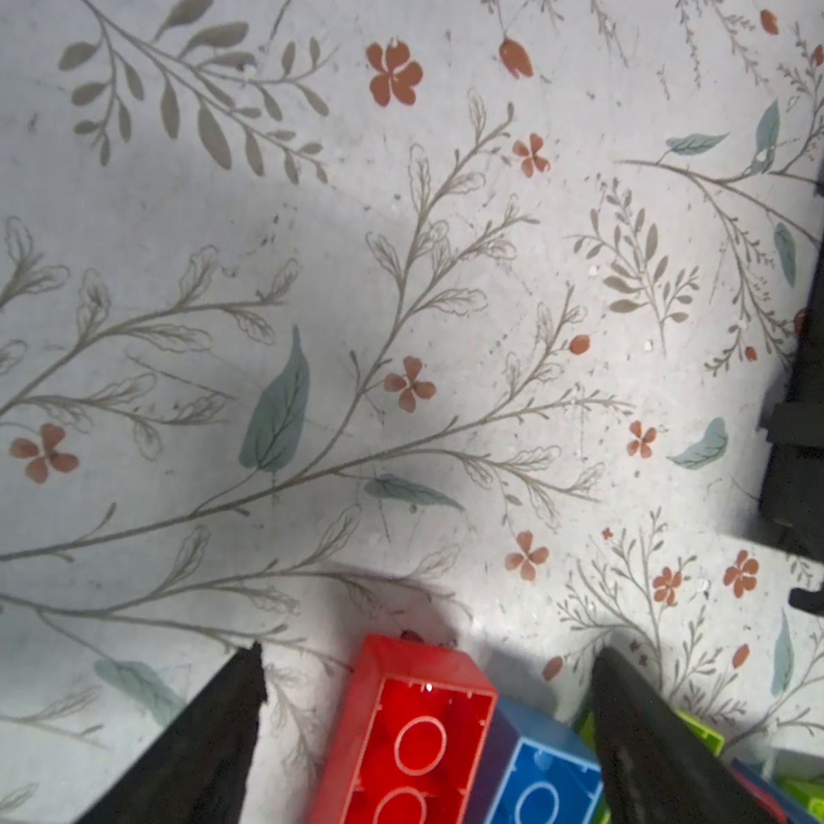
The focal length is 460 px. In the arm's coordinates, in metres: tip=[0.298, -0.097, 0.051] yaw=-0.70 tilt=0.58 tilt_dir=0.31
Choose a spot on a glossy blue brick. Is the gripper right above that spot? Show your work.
Glossy blue brick: pixel (540, 774)
Going straight down, the gripper lands at: (380, 605)
Gap right in the image ~ 0.040 m
Gap up in the image ~ -0.041 m
Image right, in the arm's axes = (cos(yaw), sin(yaw)) = (cos(-0.70), sin(-0.70)) = (0.765, -0.644)
Image up, in the arm's axes = (-sin(yaw), cos(yaw)) = (0.644, 0.765)
Move = gap right * image right + gap up * image up = 0.040 * (0.765, -0.644) + (-0.041) * (0.644, 0.765) = (0.004, -0.057) m
New position = tip + move = (0.298, -0.097) + (0.004, -0.057) = (0.302, -0.154) m
Distance to move = sqrt(0.004**2 + (-0.057)**2) = 0.057 m
Lined up (within 0.02 m)? 0.057 >= 0.02, so no
